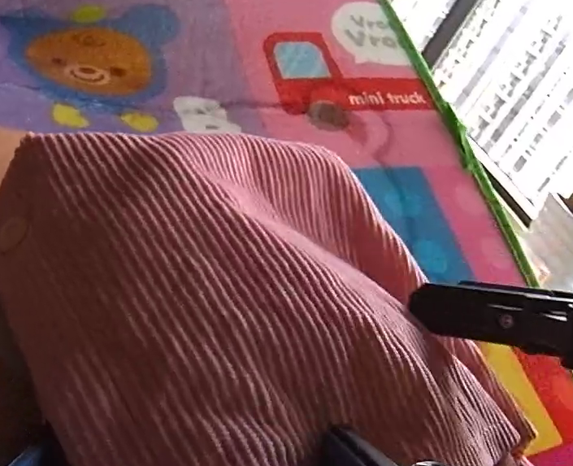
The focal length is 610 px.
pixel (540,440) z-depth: 27.7 cm
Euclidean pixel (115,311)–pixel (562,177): 270.6 cm
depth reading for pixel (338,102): 42.0 cm
